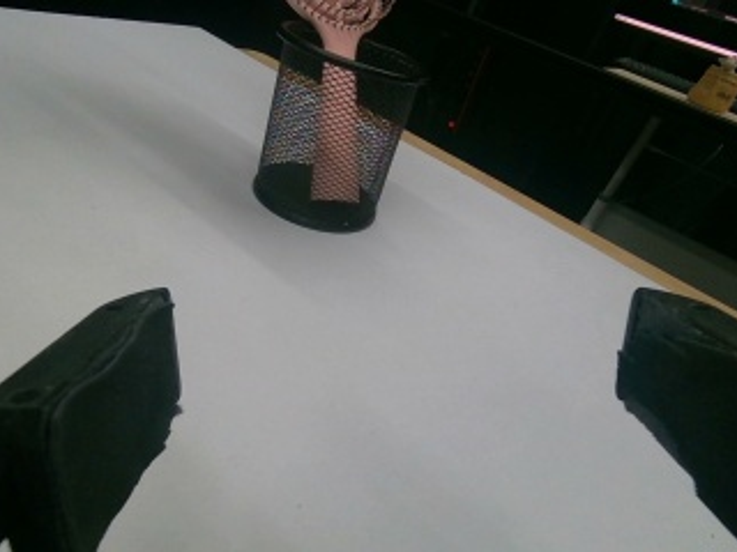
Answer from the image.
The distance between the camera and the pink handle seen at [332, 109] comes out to 26.5 cm.
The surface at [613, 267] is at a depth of 40.1 cm.
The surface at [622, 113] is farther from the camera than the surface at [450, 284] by 122.5 cm.
